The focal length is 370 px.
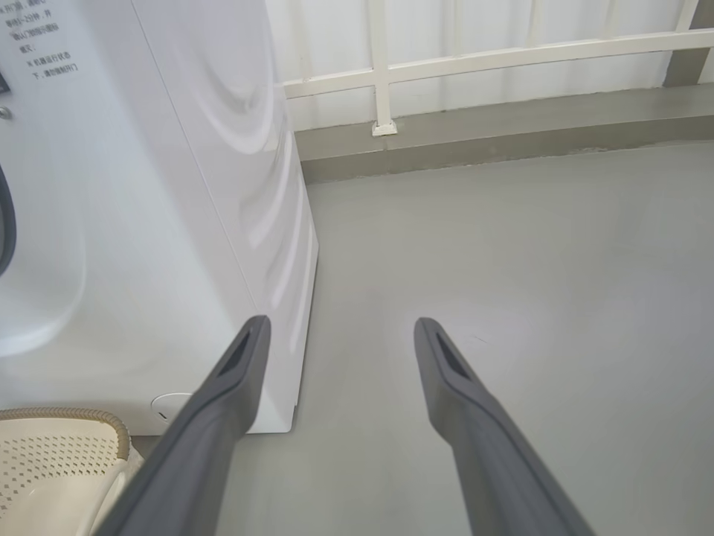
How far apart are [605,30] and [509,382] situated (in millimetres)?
829

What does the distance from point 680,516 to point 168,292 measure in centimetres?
48.9

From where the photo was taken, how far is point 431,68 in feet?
2.717

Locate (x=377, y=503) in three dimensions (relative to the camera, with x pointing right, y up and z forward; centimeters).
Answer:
(2.1, -24.1, 37.4)

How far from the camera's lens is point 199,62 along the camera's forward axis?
257mm

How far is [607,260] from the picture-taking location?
0.596m

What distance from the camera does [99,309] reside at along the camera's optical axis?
0.278 metres

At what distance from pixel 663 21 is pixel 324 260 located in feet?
3.044

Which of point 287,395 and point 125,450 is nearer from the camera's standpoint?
point 125,450

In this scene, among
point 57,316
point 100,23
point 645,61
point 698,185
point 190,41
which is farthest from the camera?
point 645,61

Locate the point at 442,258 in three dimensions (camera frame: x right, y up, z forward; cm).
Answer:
(14.7, 1.6, 64.6)

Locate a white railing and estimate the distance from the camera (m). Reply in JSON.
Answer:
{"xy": [526, 53], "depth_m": 0.828}

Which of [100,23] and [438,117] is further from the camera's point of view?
[438,117]

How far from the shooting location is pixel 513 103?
3.189 feet

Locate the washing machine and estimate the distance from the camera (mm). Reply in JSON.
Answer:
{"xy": [154, 224], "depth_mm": 228}

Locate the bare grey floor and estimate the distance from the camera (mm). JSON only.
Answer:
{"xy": [562, 297], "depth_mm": 552}

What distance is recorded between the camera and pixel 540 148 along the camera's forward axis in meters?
0.859

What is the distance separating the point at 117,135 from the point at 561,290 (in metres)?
0.581

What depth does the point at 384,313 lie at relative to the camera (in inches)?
22.30

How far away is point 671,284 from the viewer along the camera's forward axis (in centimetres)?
54.2

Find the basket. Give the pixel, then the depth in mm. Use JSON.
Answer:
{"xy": [27, 414], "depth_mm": 354}
